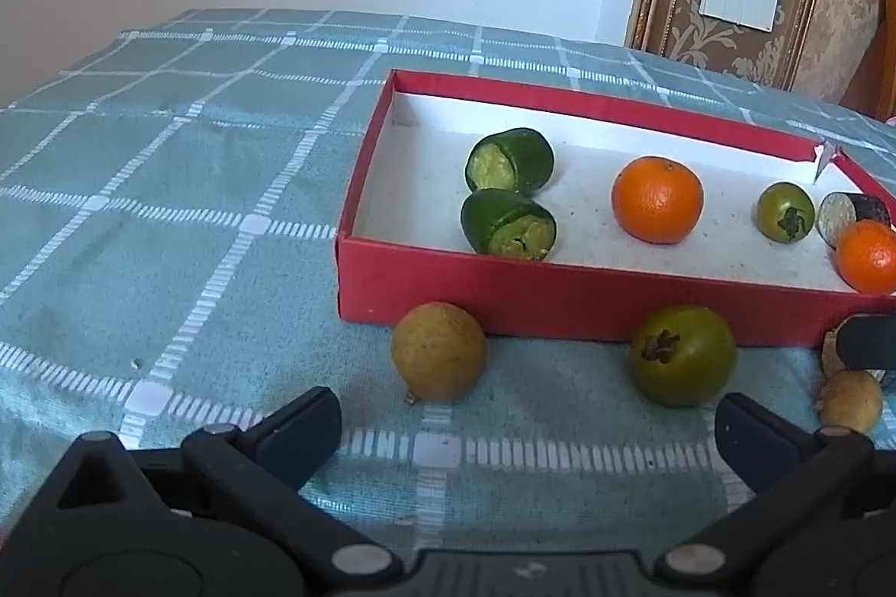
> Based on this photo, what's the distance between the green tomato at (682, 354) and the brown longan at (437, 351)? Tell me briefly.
Best guess: 72mm.
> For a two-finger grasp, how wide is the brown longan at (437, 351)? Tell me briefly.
Best guess: 27mm.
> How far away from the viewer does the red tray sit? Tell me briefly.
I'd say 183mm.
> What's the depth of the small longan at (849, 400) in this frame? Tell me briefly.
170mm from the camera.
